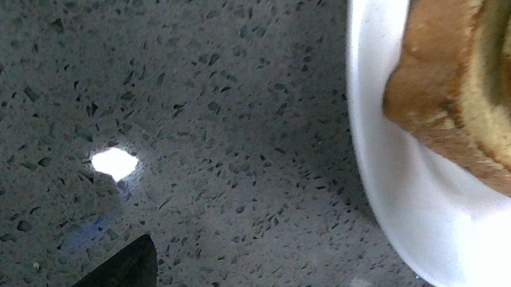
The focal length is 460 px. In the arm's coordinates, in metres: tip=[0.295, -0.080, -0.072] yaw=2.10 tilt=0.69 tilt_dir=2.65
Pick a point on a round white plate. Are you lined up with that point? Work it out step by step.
Round white plate: at (469, 239)
Spot straight below the gripper: (256, 213)
Error right in the picture ~ 0.071 m
Error up in the picture ~ -0.014 m
Picture right, in the arm's axes = (cos(yaw), sin(yaw)) = (cos(2.10), sin(2.10)) = (-0.505, 0.863)
Picture up, in the arm's axes = (-sin(yaw), cos(yaw)) = (-0.863, -0.505)
Move = error right * picture right + error up * picture up = 0.071 * (-0.505, 0.863) + (-0.014) * (-0.863, -0.505) = (-0.024, 0.068) m
Goal = tip + move = (0.295, -0.080) + (-0.024, 0.068) = (0.271, -0.012) m
Length of the move = sqrt((-0.024)**2 + 0.068**2) = 0.072 m
Lined up (within 0.02 m)? 0.072 >= 0.02, so no
